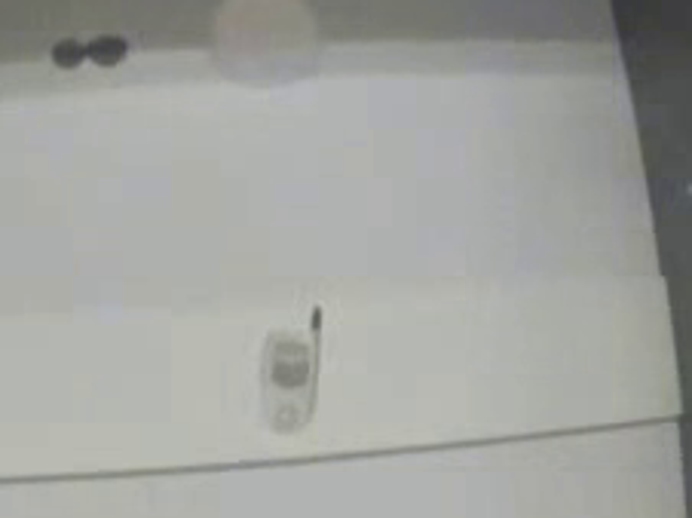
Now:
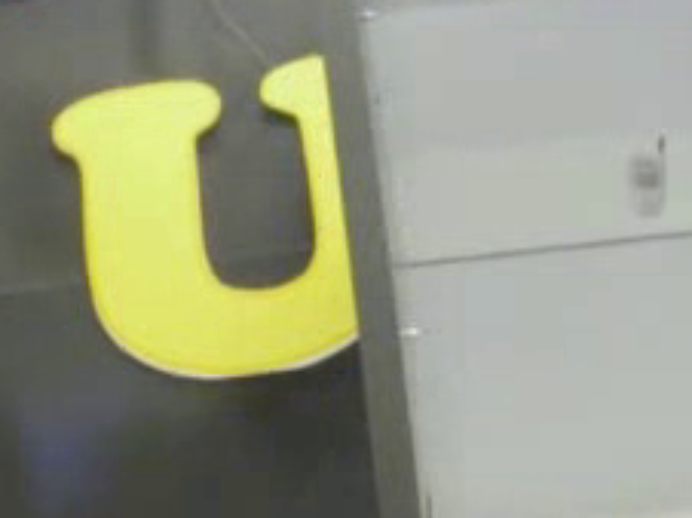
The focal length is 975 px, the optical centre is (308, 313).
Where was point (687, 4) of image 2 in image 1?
[377, 101]
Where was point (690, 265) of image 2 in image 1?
[339, 503]
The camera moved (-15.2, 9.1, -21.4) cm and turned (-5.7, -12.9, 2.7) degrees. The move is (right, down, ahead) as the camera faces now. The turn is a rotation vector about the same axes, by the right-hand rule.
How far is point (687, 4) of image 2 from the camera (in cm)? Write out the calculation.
Same point in image 1: (377, 101)
Lens distortion: too large to triangulate
Depth: about 66.5 cm
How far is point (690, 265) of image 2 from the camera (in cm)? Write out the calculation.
Same point in image 1: (339, 503)
Lens distortion: too large to triangulate
Depth: about 65.3 cm
